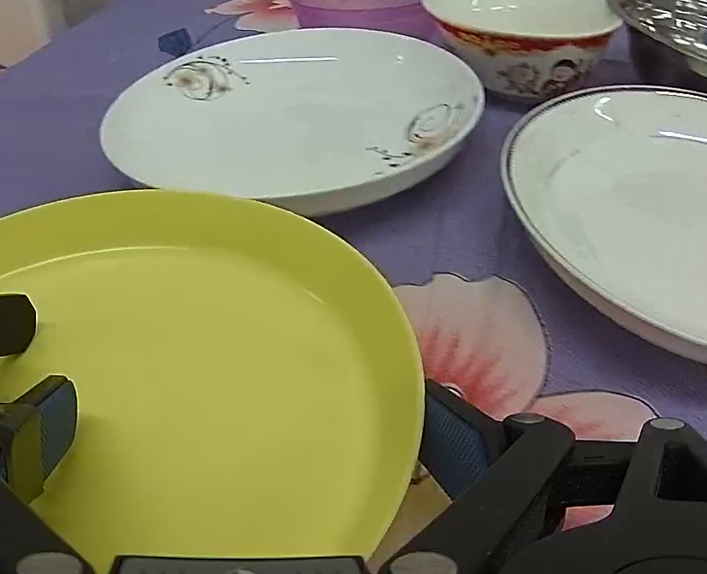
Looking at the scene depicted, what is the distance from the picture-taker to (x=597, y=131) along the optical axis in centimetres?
26.9

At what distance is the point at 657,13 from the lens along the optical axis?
0.330 meters

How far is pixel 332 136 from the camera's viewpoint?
1.007 ft

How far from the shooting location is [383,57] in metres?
0.330

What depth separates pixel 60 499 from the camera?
0.432ft

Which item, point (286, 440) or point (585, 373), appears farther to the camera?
point (585, 373)

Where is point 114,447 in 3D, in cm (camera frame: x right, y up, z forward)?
(-5.7, -4.0, 14.3)

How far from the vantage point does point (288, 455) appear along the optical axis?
0.461 feet

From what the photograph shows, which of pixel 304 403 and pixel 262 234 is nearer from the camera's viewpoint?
pixel 304 403

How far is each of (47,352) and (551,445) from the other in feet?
0.452

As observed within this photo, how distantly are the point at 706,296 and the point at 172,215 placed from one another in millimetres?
188

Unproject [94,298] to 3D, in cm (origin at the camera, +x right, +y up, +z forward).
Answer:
(-7.7, -0.4, 17.9)

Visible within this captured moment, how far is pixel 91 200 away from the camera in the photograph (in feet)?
0.612

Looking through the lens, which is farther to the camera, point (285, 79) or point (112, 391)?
point (285, 79)

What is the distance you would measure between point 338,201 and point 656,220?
0.131m

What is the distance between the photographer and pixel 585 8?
33.1cm

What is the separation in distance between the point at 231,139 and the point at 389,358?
201 millimetres

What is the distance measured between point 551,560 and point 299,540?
0.074 meters

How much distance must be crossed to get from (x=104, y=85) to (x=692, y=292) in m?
0.367

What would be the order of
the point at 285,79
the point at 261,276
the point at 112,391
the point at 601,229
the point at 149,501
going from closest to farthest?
the point at 149,501
the point at 112,391
the point at 261,276
the point at 601,229
the point at 285,79

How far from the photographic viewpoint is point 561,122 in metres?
0.262

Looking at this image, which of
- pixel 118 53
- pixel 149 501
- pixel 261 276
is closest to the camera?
pixel 149 501

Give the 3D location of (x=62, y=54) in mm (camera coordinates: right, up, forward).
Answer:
(-233, 190, 455)
